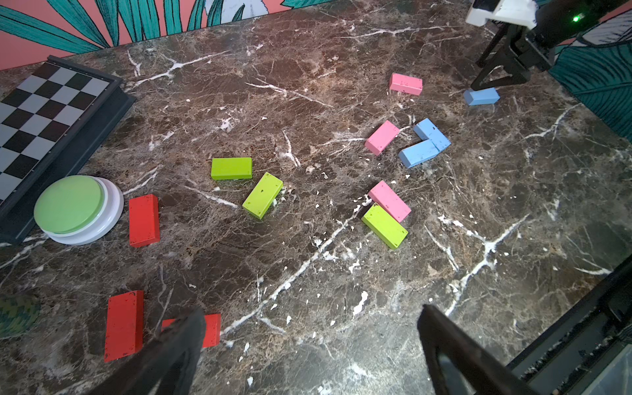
What's the left-right separation from the fingertips to the red blocks, in inches? Positive means right. -9
Relative to the hand, does the button fall on the left or right? left
Determine the axial distance between the fingertips and the button. Measure in inches. 7
From the tips of the fingers, how far forward along the approach axis is the red blocks, in inches? 7
